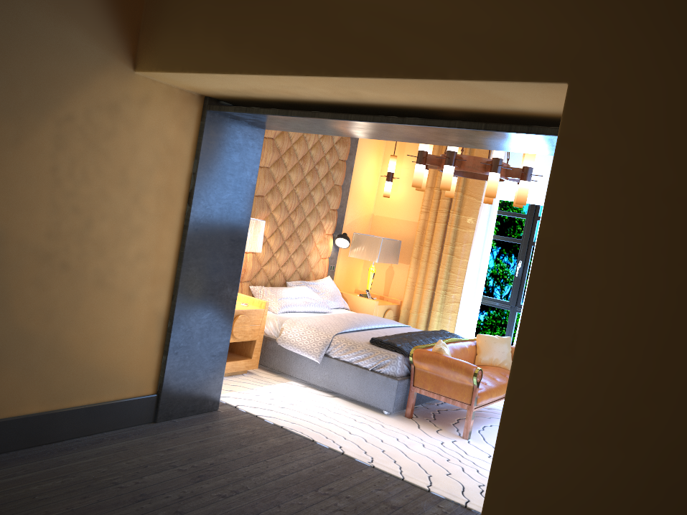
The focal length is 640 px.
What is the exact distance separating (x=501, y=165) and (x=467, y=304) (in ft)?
8.91

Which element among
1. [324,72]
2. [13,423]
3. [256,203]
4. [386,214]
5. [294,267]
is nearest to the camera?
[324,72]

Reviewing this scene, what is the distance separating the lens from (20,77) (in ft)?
10.4

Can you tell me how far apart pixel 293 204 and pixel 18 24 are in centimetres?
392

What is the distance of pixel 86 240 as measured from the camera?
11.9ft

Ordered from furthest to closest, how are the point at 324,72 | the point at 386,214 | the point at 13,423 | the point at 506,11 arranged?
the point at 386,214
the point at 13,423
the point at 324,72
the point at 506,11

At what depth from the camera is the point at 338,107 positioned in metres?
3.69

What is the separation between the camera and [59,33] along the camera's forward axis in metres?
3.28

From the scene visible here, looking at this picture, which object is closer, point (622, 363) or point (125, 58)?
point (622, 363)

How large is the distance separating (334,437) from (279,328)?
1.66 m

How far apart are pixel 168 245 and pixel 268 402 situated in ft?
5.53

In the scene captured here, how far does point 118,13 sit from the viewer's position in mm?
3538

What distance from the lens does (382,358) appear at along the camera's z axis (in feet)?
17.7

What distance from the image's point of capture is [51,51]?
326 cm

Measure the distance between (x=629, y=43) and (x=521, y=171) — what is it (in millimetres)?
3186

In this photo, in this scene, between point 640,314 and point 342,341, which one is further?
point 342,341

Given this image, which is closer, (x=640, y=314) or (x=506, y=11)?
(x=640, y=314)

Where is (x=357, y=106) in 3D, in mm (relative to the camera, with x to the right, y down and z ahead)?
(79, -835, 3531)

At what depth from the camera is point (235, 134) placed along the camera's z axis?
4.37m

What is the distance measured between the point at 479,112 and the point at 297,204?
3.99 metres

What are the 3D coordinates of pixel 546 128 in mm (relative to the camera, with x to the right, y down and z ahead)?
(920, -583, 2900)

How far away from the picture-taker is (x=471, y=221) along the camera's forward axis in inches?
293

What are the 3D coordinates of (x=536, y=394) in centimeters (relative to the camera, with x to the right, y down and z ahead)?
(70, 50, 232)
